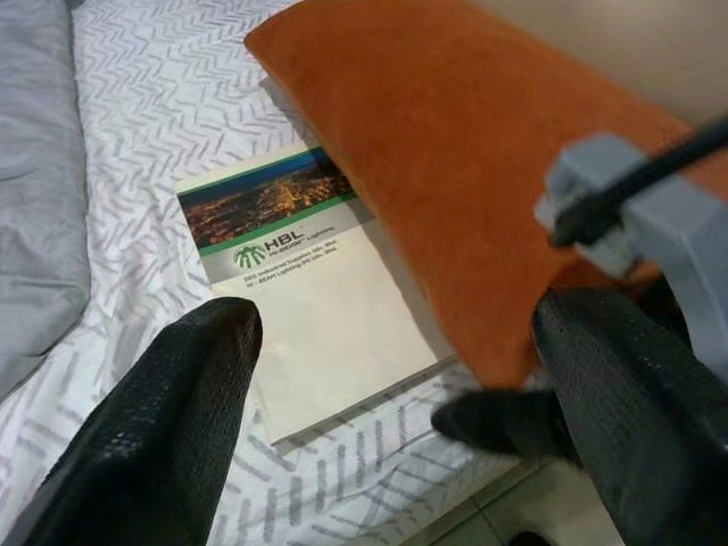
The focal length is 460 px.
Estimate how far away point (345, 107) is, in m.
0.370
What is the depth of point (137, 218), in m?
0.431
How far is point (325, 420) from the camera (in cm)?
30.8
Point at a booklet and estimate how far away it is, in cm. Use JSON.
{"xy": [289, 241], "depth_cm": 39.5}
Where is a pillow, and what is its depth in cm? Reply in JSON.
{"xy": [446, 113], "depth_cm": 31.8}
